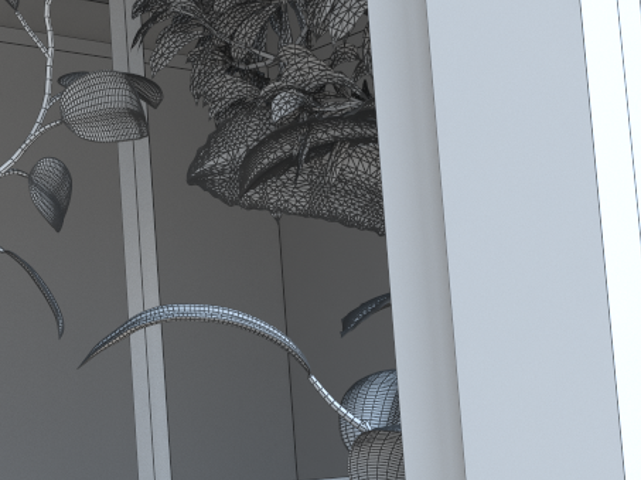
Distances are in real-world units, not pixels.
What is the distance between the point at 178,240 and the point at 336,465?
197 cm

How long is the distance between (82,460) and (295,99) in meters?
7.11

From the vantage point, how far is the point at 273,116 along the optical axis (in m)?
1.45

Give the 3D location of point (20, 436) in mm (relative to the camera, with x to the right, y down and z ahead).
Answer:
(-1877, 1238, 7995)

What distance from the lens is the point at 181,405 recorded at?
8794 millimetres

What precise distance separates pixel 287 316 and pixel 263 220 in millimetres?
746

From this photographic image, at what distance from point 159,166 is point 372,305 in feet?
25.9

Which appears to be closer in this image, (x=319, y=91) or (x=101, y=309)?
(x=319, y=91)

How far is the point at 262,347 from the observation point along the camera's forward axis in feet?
30.6

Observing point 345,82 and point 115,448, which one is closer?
point 345,82

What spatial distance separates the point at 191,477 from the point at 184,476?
63 mm

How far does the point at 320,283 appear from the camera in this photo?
9205 mm

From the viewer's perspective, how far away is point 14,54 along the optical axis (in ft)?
27.5

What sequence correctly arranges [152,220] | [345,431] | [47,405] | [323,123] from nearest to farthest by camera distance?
[345,431]
[323,123]
[152,220]
[47,405]

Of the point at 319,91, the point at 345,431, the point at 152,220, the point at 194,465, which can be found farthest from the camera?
the point at 194,465

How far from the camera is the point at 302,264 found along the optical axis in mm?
9372

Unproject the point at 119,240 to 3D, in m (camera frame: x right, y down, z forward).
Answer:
(-1.36, 0.00, 8.67)

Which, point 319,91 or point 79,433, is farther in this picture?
point 79,433

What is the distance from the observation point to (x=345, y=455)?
8944mm

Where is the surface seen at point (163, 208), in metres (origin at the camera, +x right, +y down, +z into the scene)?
(-1.10, -0.22, 8.94)

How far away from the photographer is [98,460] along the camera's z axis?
8.31m

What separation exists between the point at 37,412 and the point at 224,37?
6556 millimetres

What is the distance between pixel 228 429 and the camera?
9015 mm
